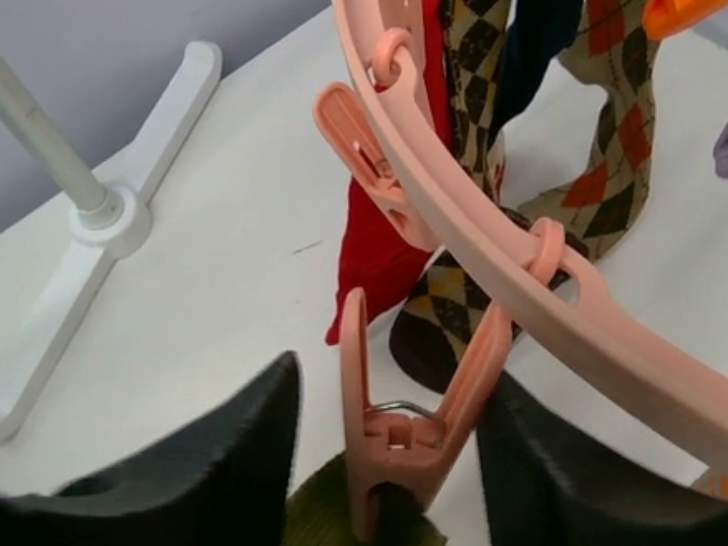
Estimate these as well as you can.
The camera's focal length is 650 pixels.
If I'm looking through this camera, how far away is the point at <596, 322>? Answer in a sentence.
The range from the camera to the point at <596, 322> is 9.7cm.

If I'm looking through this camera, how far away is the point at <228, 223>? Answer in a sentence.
The range from the camera to the point at <228, 223> is 52.0cm.

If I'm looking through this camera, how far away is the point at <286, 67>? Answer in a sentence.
The range from the camera to the point at <286, 67> is 58.9cm.

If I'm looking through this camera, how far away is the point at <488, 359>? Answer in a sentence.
The range from the camera to the point at <488, 359> is 12.3cm.

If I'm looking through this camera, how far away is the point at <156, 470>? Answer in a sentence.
The range from the camera to the point at <156, 470> is 8.3cm.

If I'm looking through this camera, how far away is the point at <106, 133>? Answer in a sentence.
The range from the camera to the point at <106, 133> is 59.1cm.

